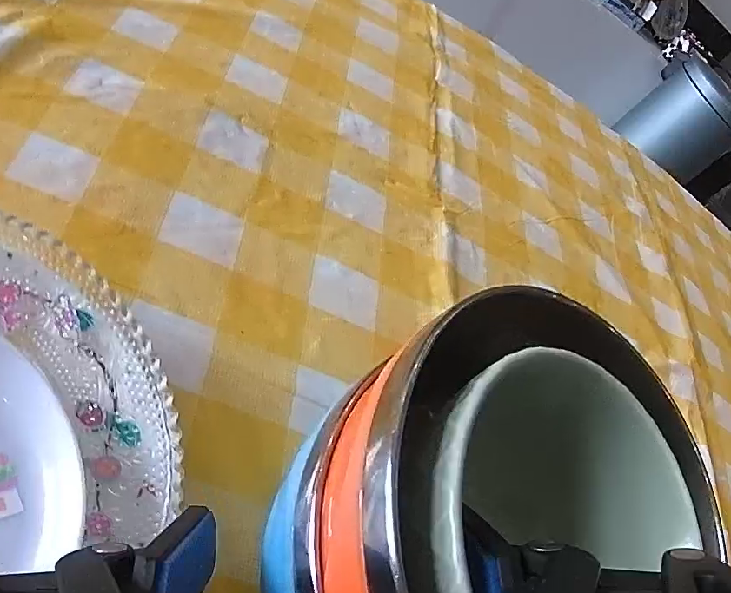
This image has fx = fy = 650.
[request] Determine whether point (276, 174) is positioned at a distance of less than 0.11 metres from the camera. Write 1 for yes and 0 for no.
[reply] 0
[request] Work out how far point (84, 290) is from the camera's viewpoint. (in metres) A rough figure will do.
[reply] Around 0.17 metres.
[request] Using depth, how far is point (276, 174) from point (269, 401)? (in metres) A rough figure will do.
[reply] Around 0.10 metres.
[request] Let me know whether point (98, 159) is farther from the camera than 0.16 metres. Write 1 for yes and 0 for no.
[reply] 1
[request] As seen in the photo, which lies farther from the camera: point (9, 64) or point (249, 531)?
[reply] Point (9, 64) sits farther back.
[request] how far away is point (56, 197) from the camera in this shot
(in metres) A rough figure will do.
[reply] About 0.20 metres.
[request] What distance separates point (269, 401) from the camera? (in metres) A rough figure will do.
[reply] Point (269, 401) sits about 0.20 metres away.
